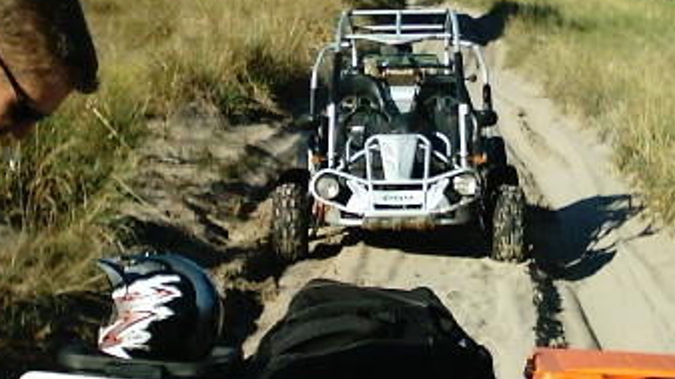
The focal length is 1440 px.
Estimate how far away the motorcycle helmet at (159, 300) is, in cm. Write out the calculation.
Edge pixels: (99, 331), (220, 331)
Actual size ~ 30.4 cm
Size in the image = 220 - 99 = 121 px
Depth = focal length * actual size / size in the image = 1440 * 30.4 / 121 = 361.8 cm
